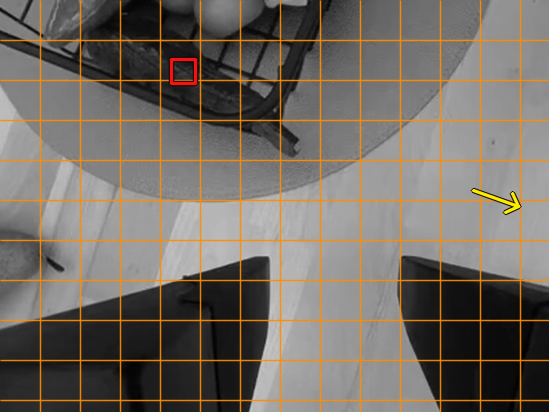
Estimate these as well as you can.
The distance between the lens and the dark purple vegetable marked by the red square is 26.8 cm.
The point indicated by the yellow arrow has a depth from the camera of 27.7 cm.
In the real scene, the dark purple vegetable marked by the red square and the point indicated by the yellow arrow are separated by 22.9 cm, point to point.
